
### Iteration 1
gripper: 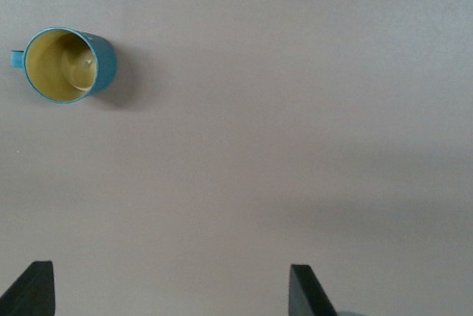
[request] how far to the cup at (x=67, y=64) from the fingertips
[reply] 16.4 inches

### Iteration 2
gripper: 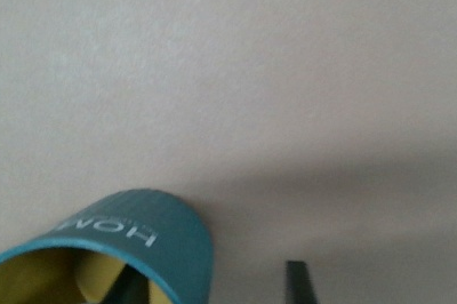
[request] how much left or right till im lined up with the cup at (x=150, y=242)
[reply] left by 0.9 inches
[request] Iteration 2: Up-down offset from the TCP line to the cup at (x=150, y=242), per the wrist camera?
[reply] up by 0.7 inches
